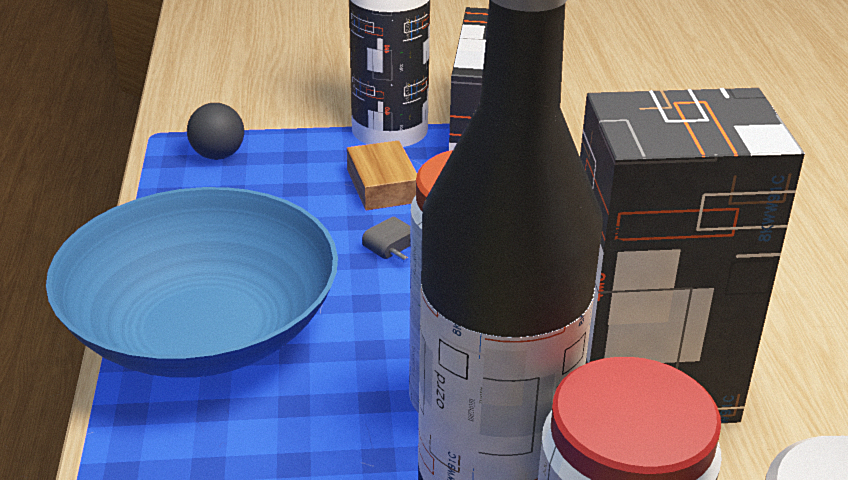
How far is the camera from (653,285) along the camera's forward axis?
1.925 feet

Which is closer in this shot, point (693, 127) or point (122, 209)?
point (693, 127)

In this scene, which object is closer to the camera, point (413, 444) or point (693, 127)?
point (693, 127)

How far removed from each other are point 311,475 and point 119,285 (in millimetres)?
195

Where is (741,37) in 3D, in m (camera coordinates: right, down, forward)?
(0.293, -0.187, 1.065)

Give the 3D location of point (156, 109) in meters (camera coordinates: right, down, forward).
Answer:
(-0.217, -0.106, 0.937)

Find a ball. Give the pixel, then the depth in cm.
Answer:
(215, 131), 84.6 cm

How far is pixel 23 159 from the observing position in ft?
7.086

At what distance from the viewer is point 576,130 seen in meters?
0.919

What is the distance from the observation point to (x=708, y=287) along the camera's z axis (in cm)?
59.1

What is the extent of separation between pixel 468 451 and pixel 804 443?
0.144 meters

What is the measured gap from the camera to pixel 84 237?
0.712 metres

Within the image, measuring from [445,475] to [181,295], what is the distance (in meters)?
0.265

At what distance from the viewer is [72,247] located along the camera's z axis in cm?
70.2

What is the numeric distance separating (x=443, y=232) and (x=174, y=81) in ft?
1.875

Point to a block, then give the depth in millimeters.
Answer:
(382,174), 821 millimeters

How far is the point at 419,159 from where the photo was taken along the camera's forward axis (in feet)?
2.883

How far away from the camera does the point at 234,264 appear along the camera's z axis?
2.455ft

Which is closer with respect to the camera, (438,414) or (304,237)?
(438,414)
